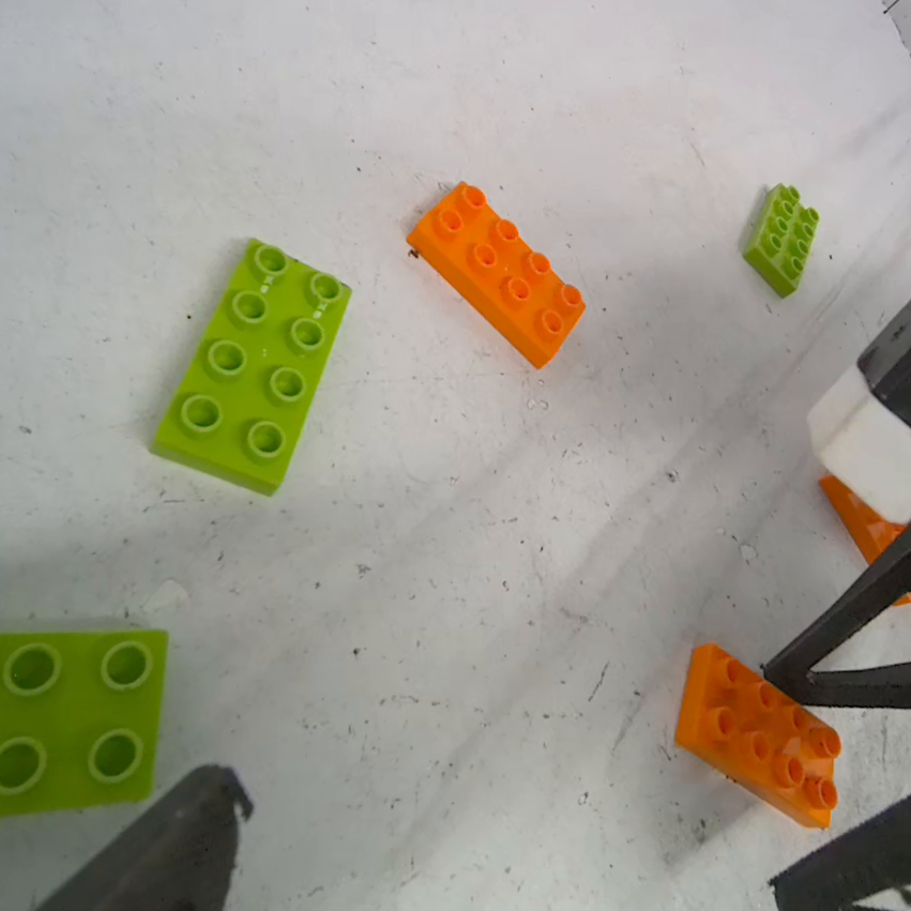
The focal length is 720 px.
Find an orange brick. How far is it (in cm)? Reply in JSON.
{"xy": [748, 731], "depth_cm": 23.5}
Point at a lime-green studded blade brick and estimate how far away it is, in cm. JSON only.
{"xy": [777, 254], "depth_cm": 36.9}
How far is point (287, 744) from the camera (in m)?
0.170
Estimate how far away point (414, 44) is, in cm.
28.9
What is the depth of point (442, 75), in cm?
29.1
